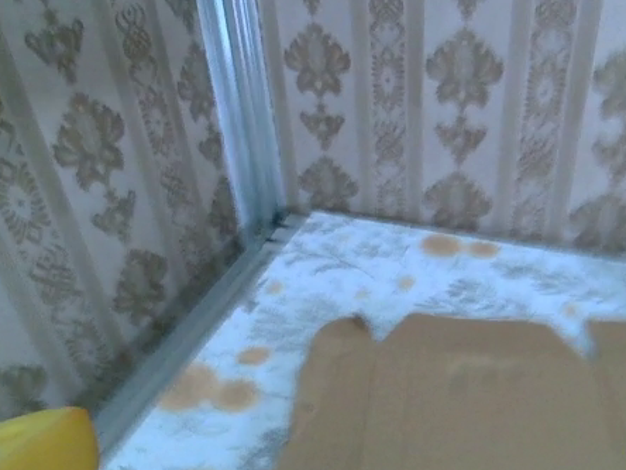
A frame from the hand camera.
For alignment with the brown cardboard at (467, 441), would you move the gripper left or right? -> right
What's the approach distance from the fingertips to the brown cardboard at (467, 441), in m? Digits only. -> 0.190
